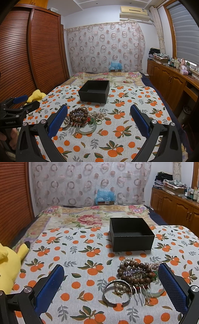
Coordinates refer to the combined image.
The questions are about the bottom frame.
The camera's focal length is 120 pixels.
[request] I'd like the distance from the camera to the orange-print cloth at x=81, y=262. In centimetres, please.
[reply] 32.5 centimetres
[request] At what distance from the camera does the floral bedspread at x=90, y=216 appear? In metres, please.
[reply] 1.314 metres
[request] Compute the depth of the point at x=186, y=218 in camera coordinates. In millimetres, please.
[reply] 1263 millimetres
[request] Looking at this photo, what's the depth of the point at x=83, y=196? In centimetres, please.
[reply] 209.1 centimetres
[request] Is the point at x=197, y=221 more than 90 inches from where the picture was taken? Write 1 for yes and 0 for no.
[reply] 0
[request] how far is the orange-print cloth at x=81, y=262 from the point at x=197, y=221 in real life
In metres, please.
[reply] 1.506 metres
